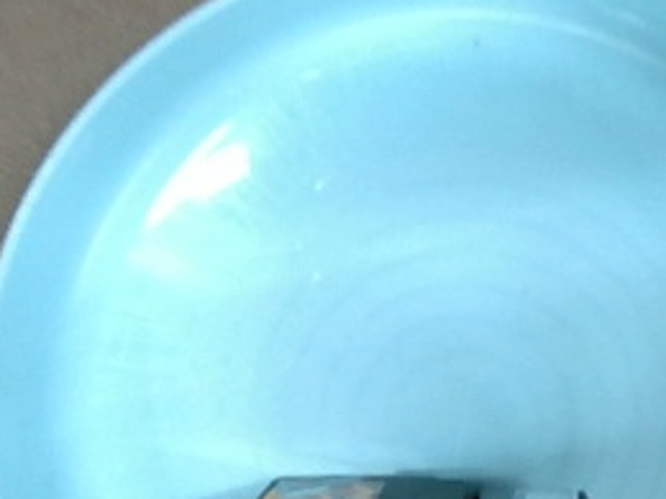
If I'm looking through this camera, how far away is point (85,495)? 20.3 cm
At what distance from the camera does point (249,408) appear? 20.2 cm
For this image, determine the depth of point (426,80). 18.9 cm
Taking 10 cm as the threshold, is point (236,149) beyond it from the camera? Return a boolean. True
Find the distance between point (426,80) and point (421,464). 7.6 cm
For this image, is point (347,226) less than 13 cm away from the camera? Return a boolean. False
